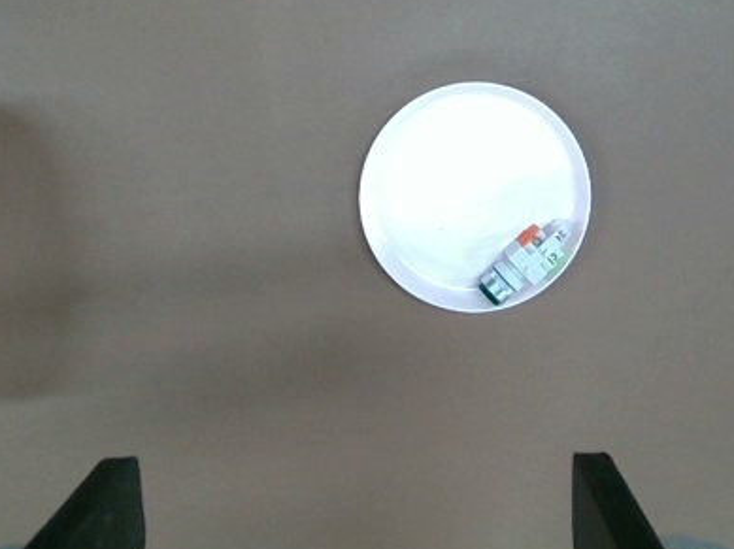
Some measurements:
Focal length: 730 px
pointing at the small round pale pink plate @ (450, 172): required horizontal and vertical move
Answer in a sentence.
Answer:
Lining up the fingers on the small round pale pink plate @ (450, 172) means moving them 5 cm right and 3 cm up.
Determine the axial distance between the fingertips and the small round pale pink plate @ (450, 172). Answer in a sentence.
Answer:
Depth-wise, along the approach, the small round pale pink plate @ (450, 172) lies in front of the fingers by 44 cm.
